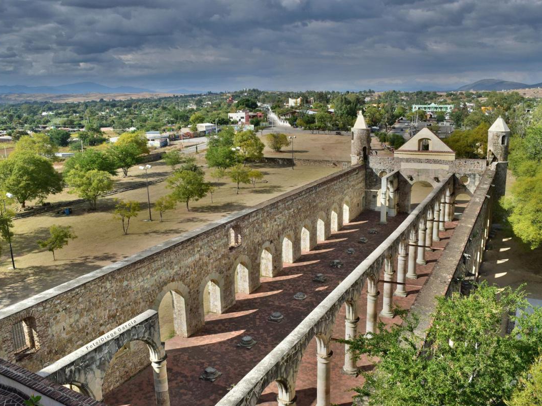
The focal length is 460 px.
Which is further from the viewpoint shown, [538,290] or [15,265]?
[15,265]

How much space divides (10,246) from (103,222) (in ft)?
34.5

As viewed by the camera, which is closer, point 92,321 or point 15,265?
point 92,321

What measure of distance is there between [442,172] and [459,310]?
82.8 feet

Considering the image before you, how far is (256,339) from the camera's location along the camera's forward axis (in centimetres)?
1653

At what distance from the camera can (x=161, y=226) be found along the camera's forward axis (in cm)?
3533

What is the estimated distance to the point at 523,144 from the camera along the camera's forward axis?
43637mm

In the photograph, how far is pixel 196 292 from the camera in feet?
55.3

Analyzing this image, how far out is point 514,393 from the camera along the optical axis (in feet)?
31.3

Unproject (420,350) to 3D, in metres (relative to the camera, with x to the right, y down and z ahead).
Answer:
(3.21, 3.16, 9.87)

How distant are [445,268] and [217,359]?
26.3 ft

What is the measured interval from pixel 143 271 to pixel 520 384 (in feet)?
34.5

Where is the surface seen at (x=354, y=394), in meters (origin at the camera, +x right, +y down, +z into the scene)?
(2.38, 5.44, 13.13)

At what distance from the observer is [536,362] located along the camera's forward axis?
1038cm

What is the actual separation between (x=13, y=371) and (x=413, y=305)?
972 cm

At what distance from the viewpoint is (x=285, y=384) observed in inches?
405

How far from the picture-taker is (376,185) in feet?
118

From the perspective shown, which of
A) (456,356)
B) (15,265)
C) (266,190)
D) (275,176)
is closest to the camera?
(456,356)

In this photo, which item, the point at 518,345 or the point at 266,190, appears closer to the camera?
the point at 518,345

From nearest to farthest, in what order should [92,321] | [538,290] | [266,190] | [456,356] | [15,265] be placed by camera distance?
[456,356] < [92,321] < [538,290] < [15,265] < [266,190]

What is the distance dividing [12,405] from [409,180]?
102ft

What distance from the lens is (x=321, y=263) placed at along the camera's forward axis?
79.9 feet

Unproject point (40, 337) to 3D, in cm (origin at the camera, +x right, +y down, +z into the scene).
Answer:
(-571, 333, 1149)
